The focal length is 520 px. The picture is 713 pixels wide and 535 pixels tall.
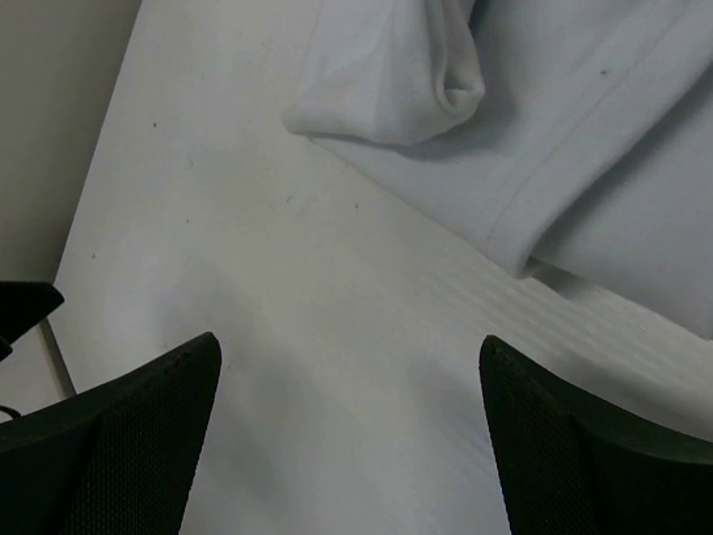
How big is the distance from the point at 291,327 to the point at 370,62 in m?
0.132

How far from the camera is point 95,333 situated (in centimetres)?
43.8

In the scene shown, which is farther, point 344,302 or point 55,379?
point 55,379

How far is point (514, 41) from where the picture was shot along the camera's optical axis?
0.150m

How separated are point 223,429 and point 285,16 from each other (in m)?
0.239

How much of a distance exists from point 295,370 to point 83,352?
0.289 metres

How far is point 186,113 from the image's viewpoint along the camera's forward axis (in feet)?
1.205

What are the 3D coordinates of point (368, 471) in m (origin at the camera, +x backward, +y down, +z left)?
(-0.216, 0.087, -0.005)

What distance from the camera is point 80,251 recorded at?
483 millimetres

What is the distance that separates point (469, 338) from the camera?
0.623 ft

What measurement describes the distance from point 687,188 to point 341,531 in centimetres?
18.9

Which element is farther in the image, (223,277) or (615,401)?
(223,277)

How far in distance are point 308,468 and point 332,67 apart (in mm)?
193

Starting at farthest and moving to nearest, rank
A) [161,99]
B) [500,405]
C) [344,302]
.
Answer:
[161,99]
[344,302]
[500,405]

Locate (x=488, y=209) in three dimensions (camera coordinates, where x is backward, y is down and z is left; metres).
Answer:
(-0.156, -0.018, -0.040)

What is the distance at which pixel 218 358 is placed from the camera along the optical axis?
15.1cm

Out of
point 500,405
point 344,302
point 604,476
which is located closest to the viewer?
point 604,476

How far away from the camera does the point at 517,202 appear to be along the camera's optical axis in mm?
148

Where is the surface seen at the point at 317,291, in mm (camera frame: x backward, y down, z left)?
(-251, 12, 19)

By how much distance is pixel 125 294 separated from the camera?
404 mm

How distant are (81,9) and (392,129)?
448mm

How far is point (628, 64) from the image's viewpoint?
0.131 m

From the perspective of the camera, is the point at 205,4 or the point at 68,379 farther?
the point at 68,379
